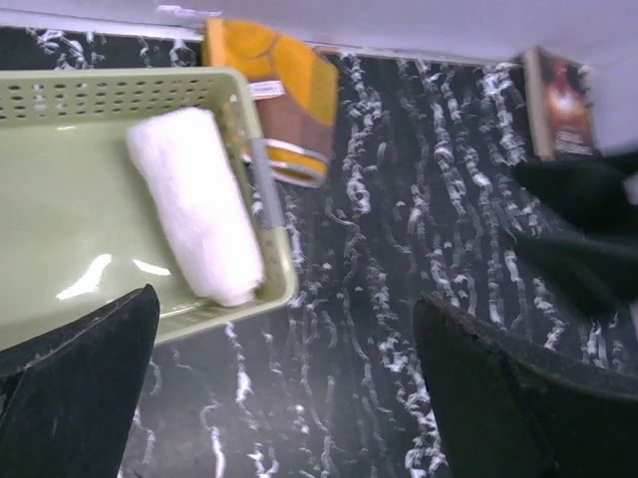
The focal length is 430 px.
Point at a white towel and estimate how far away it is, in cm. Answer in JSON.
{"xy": [176, 151], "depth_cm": 35.0}
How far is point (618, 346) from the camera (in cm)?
70.8
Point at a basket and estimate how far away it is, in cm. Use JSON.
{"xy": [18, 234], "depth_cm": 35.0}
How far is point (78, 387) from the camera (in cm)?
9.4
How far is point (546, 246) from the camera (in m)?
0.271
